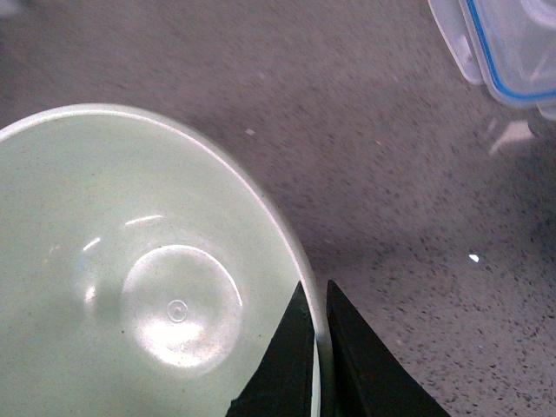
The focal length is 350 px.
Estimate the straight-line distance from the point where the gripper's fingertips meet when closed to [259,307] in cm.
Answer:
4.1

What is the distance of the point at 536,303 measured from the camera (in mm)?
183

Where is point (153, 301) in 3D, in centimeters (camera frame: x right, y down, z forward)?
(-5.5, 3.9, 15.2)

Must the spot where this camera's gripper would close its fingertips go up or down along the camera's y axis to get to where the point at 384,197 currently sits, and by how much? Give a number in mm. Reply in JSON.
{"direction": "up", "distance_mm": 32}

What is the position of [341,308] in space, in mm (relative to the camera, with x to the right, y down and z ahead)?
(15, 23, 83)

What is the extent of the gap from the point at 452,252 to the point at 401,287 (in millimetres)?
35

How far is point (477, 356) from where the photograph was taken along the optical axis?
0.18 meters

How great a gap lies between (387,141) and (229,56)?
146 mm

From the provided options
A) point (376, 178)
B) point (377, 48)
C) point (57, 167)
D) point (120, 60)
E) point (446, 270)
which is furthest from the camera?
point (120, 60)

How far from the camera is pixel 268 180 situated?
241 millimetres

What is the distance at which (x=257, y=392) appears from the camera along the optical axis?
2.37 inches

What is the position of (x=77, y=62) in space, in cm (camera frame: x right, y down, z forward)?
(-18.9, -14.1, 32.2)

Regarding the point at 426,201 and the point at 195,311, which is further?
the point at 426,201

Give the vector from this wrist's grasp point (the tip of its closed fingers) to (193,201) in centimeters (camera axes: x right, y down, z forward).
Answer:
(-4.0, -2.7, 3.1)

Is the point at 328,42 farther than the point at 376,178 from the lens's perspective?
Yes

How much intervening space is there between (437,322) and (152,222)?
16.0 centimetres

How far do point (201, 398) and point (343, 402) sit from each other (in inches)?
3.56

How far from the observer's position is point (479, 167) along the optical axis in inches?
8.21

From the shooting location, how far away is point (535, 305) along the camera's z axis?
0.600 feet

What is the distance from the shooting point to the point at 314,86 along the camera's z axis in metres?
0.25

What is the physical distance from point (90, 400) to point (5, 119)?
30.5 centimetres

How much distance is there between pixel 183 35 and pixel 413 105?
20.3cm

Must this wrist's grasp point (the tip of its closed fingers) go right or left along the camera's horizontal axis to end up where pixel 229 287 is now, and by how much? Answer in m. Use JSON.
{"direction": "left", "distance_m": 0.028}

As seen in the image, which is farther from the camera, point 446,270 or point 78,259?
point 446,270

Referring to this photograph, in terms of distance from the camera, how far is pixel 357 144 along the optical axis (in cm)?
23.2

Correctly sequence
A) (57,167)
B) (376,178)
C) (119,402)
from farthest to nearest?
(376,178)
(119,402)
(57,167)

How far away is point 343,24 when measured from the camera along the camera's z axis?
26.0 centimetres
